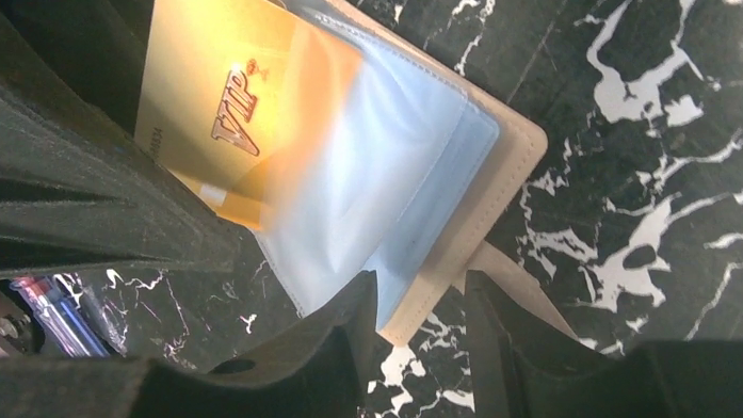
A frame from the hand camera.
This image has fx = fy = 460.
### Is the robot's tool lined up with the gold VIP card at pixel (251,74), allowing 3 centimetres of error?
no

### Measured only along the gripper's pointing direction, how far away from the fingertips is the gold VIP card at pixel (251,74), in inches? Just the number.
1.6

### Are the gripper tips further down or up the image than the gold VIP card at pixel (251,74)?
down

